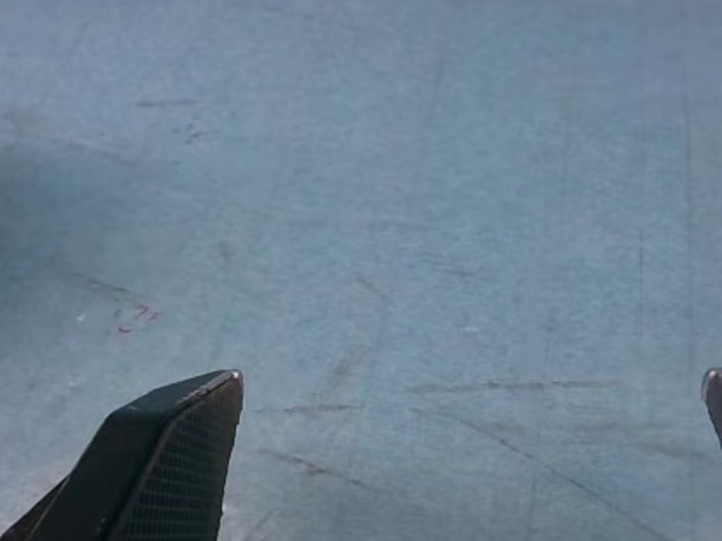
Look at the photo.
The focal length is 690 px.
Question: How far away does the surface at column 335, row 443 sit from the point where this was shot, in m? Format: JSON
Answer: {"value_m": 0.154}

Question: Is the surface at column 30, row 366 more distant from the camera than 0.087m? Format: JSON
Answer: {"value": true}

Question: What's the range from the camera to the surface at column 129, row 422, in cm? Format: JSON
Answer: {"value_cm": 7.7}

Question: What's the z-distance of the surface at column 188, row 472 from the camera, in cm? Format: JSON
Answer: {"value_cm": 8.1}

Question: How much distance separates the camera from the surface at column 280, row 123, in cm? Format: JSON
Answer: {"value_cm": 21.1}

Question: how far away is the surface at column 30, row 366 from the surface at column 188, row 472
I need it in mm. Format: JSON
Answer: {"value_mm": 108}

